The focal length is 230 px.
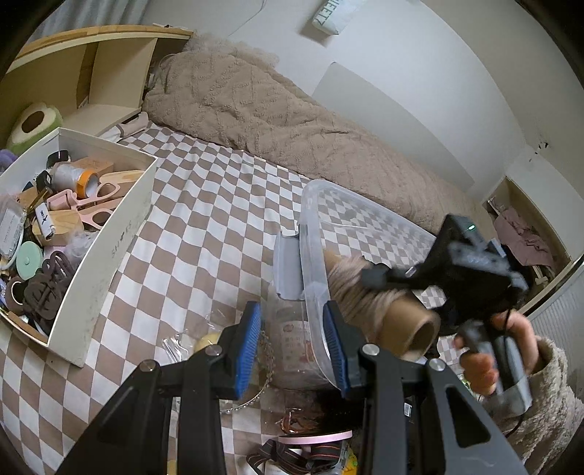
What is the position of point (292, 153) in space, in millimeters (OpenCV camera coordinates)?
(7, -314, 676)

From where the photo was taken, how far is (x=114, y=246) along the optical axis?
231 millimetres

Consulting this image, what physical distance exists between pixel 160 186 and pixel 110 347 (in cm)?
33.1

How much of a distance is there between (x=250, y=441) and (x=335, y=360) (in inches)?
10.28

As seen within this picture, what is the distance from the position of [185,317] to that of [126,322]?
9.1 centimetres

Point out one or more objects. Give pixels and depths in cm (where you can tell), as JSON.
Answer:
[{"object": "white box", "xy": [117, 248], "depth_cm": 24.4}, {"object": "clear plastic bin", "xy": [365, 227]}, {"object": "checkered bedsheet", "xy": [204, 204], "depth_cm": 43.6}]

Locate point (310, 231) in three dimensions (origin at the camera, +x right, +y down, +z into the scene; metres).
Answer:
(0.020, -0.019, 0.221)

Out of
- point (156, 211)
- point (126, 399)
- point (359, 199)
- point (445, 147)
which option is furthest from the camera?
point (445, 147)

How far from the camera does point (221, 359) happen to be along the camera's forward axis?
0.07 meters

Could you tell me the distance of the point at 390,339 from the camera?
0.514 feet

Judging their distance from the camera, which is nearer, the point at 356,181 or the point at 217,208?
the point at 217,208

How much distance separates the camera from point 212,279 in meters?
0.35

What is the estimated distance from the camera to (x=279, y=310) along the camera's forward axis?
34.1 centimetres

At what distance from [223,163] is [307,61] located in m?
0.61

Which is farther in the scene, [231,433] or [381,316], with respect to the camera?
[231,433]

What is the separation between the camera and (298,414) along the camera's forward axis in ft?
0.88

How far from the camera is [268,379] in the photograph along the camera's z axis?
260 mm

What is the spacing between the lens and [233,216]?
459 millimetres
